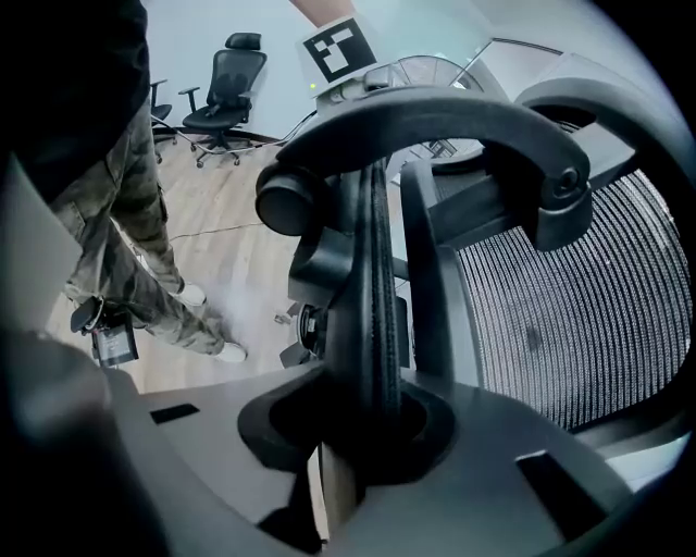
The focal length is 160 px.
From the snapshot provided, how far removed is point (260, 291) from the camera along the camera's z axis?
0.955 m

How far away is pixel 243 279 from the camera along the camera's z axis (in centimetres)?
93.0

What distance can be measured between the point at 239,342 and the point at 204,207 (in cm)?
103.6

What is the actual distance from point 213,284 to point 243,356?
466 mm

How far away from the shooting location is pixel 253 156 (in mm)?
1340

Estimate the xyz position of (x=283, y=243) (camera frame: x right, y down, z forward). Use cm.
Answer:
(-49.7, -26.7, 114.9)

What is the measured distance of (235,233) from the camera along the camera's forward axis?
1.005 m

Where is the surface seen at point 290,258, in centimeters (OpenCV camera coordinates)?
(-42.8, -15.0, 113.4)

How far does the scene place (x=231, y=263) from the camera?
0.924 metres

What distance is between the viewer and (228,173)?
113.7 centimetres

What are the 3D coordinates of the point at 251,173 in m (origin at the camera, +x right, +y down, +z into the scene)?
(-0.926, -0.993, 1.248)

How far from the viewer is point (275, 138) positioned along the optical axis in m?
1.458

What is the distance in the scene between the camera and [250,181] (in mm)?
1214

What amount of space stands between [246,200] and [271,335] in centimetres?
107.0

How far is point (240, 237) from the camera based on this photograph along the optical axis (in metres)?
1.013

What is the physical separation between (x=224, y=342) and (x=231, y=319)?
0.138m

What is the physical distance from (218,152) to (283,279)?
1.547m
